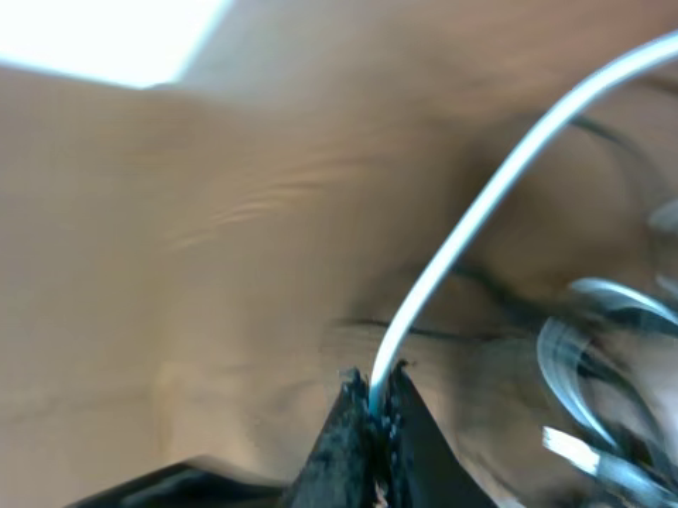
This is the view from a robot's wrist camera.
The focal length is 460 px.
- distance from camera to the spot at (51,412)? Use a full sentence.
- From the look of it, the spot at (51,412) is 80.9 cm from the camera.
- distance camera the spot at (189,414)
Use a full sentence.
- The depth of the spot at (189,414) is 79.0 cm.
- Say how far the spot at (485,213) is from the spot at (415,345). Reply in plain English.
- Straight-line distance, the spot at (485,213) to the spot at (415,345): 11.0 cm.
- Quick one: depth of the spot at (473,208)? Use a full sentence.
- The spot at (473,208) appears at a camera distance of 28.6 cm.
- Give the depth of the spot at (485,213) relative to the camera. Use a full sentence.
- The spot at (485,213) lies at roughly 27.9 cm from the camera.
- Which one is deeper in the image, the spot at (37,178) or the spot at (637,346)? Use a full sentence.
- When the spot at (637,346) and the spot at (37,178) are compared by camera distance, the farther is the spot at (37,178).
